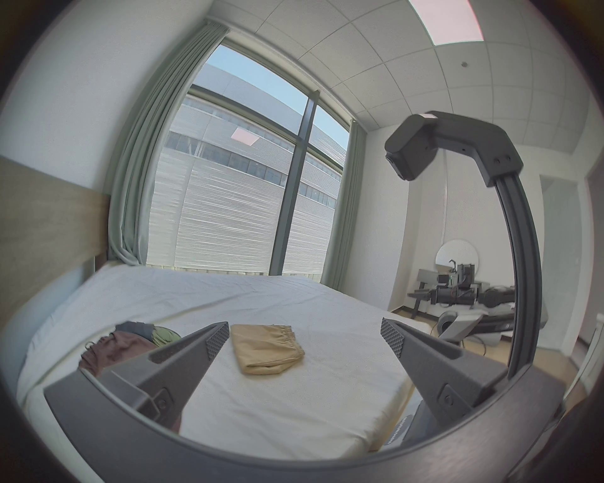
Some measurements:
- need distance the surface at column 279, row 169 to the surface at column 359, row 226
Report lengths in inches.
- 55.4 inches
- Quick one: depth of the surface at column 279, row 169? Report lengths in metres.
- 1.799 metres
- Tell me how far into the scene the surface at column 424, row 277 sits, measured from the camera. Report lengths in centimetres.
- 192.5 centimetres
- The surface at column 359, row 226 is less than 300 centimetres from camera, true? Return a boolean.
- true
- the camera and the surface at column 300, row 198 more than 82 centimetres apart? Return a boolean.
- true
